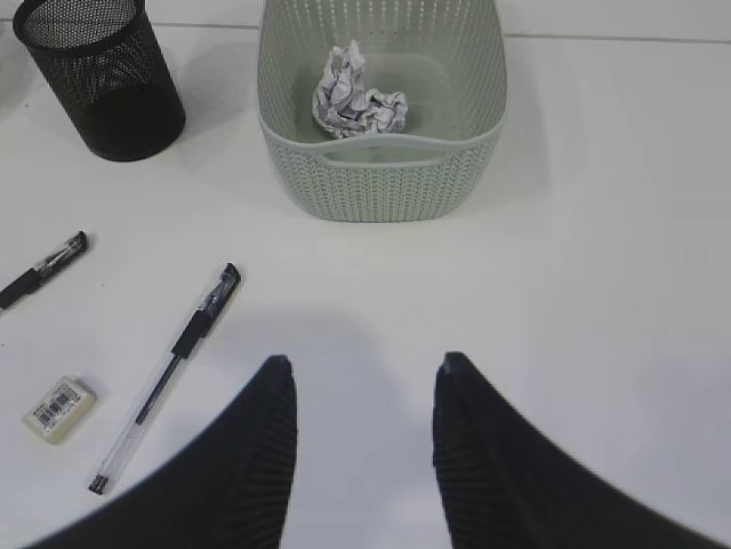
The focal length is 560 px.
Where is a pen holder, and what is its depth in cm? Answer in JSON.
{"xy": [95, 50], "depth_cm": 35.0}
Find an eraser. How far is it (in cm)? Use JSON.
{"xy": [64, 405], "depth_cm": 31.7}
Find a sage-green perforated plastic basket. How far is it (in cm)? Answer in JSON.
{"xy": [435, 50], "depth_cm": 47.4}
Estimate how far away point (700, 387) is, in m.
0.32
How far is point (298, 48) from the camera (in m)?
0.45
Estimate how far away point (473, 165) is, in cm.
33.2
